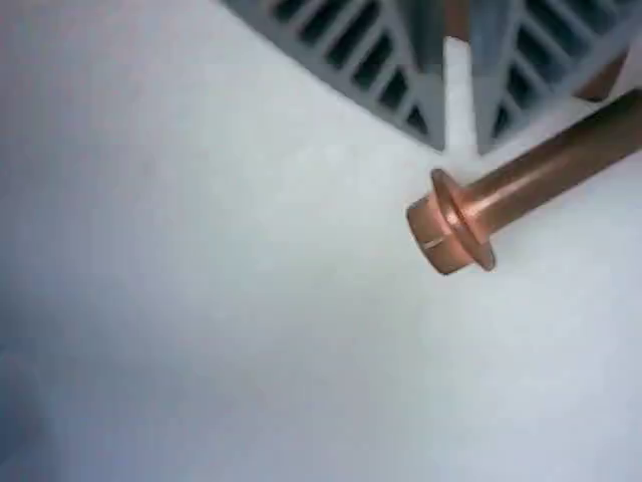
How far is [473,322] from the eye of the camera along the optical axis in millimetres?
182

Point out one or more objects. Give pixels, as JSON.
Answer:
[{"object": "copper bolt", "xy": [521, 181]}]

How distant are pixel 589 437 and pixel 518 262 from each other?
0.226 ft

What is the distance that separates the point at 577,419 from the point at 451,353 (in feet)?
0.161

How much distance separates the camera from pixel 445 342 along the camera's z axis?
0.180m

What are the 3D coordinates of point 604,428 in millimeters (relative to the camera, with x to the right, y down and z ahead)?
(104, 68, 166)

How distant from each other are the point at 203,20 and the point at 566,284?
227 millimetres

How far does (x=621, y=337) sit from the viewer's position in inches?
6.98

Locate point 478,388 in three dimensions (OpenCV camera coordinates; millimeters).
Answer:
(60, 56, 173)

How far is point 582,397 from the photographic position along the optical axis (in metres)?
0.170

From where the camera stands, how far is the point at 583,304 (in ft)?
0.600

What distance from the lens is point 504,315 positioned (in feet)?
0.597

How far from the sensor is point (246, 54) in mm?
243

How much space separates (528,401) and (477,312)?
3.6 centimetres

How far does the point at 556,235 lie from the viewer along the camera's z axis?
0.640ft
